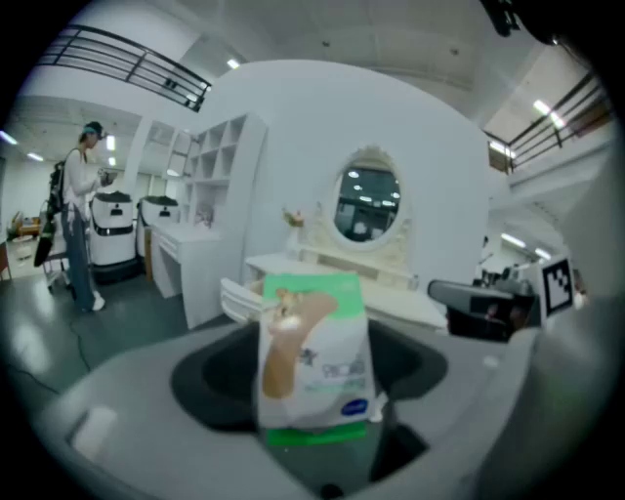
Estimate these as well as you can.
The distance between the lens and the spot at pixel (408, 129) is 73.0 centimeters.
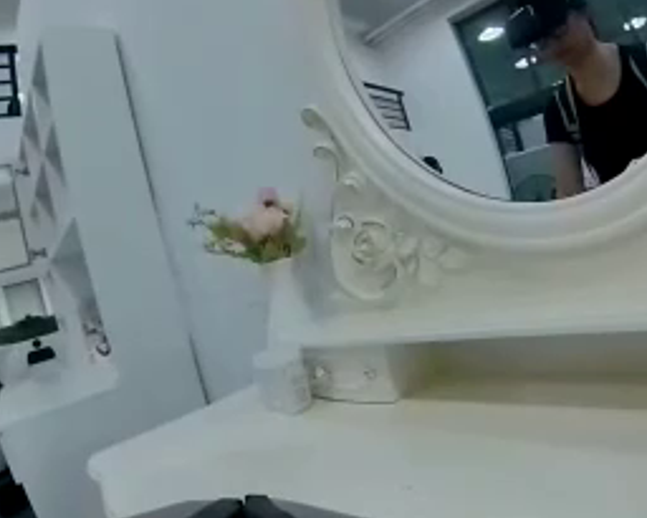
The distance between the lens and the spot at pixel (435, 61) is 47.0 centimeters.
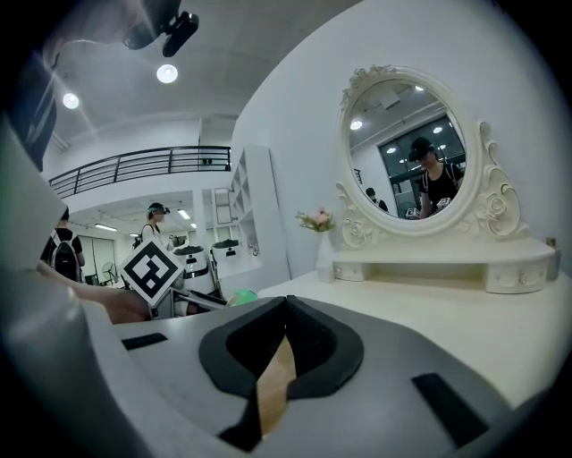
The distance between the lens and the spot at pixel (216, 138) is 328.0 centimeters.
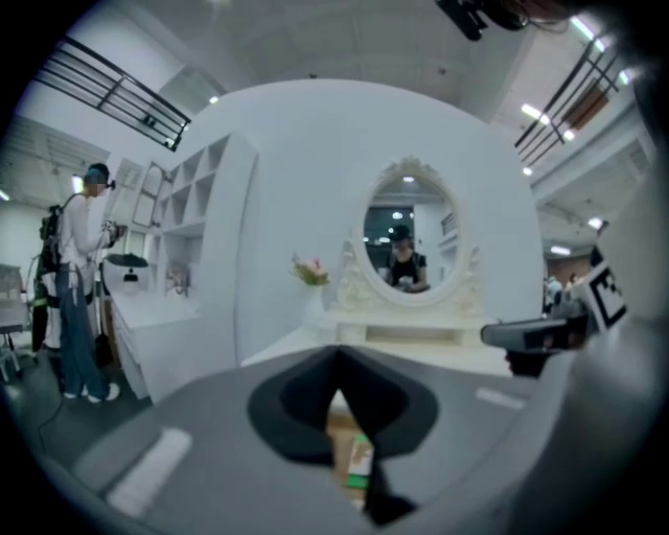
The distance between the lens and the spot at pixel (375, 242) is 69.6 centimeters.
